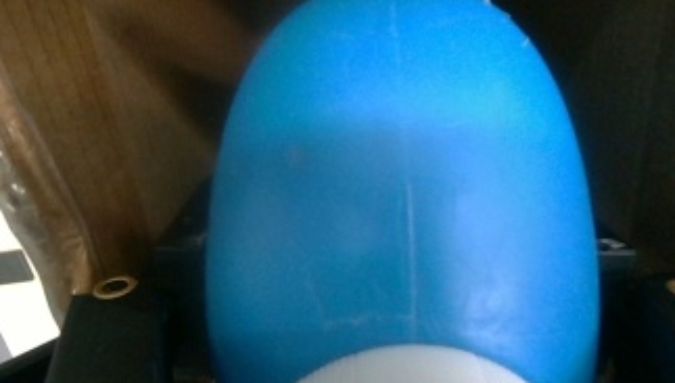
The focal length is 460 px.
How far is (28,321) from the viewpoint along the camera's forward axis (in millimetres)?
289

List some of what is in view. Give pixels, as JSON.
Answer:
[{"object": "blue bottle", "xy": [400, 210]}]

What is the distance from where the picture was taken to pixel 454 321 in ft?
0.190

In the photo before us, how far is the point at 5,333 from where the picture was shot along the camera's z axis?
0.295 metres

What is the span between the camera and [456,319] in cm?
5.8
